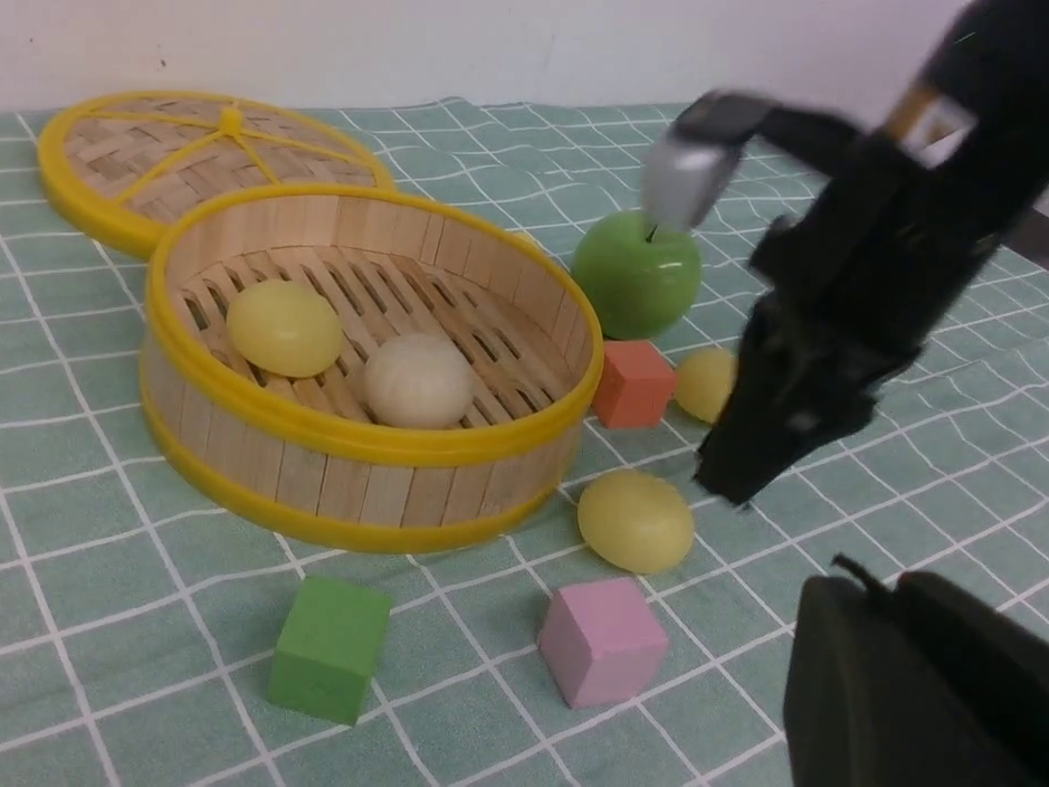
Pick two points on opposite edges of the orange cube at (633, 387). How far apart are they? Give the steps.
True size: about 4.7 cm
Edge pixels: (633, 341), (633, 427)
Size in pixels = 427 - 341 = 86 px
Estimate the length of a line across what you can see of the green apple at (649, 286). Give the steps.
True size: about 7.8 cm
Edge pixels: (610, 216), (671, 326)
Size in pixels = sqrt((671 - 610)^2 + (326 - 216)^2) = 126 px
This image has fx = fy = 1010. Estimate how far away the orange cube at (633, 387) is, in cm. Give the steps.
Distance from the camera = focal length * true size / size in pixels = 1010 * 4.7 / 86 = 55.2 cm
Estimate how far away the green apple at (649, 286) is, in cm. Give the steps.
Distance from the camera = focal length * true size / size in pixels = 1010 * 7.8 / 126 = 62.5 cm
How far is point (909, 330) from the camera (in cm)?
34.2
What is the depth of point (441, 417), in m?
0.452
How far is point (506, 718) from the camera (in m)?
0.383
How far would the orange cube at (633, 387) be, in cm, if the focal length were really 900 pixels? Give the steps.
Distance from the camera = focal length * true size / size in pixels = 900 * 4.7 / 86 = 49.2 cm
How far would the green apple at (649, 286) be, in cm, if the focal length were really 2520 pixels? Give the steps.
Distance from the camera = focal length * true size / size in pixels = 2520 * 7.8 / 126 = 156.0 cm
